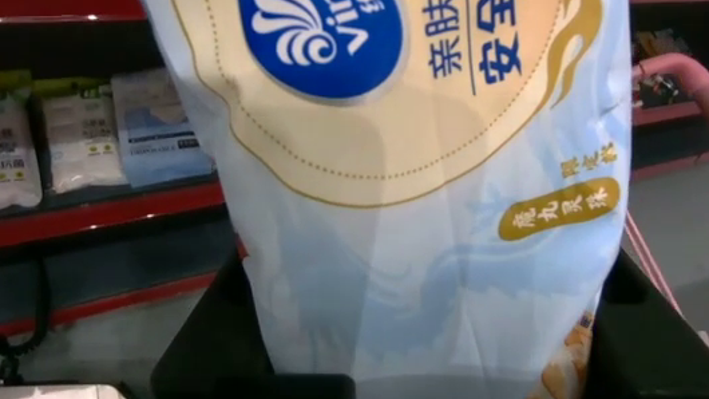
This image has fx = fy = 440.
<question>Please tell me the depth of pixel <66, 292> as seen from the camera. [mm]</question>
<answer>964 millimeters</answer>
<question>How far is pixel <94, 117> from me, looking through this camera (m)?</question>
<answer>0.690 meters</answer>
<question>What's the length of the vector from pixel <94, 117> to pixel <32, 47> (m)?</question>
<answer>0.139 meters</answer>
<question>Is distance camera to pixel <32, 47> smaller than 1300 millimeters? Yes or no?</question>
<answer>yes</answer>
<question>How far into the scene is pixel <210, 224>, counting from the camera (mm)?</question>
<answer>1072 millimeters</answer>
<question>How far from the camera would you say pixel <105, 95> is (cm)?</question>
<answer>71.0 centimeters</answer>
